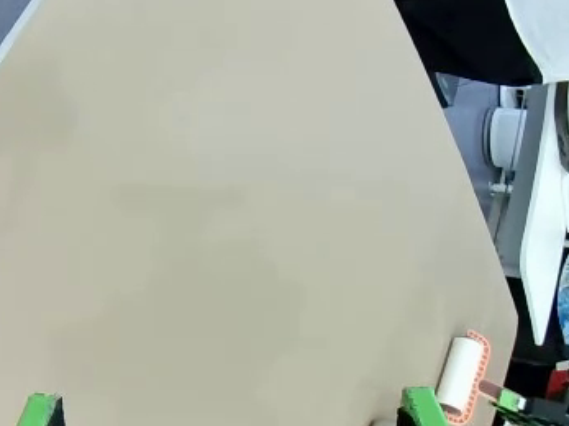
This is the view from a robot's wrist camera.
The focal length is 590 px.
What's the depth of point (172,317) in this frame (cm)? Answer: Roughly 35.1 centimetres
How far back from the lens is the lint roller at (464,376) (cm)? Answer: Roughly 79.2 centimetres
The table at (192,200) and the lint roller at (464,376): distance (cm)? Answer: Roughly 58.3 centimetres
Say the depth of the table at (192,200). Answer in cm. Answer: Roughly 35.8 centimetres
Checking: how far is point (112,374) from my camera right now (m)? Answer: Roughly 0.314 metres
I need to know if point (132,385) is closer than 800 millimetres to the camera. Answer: Yes
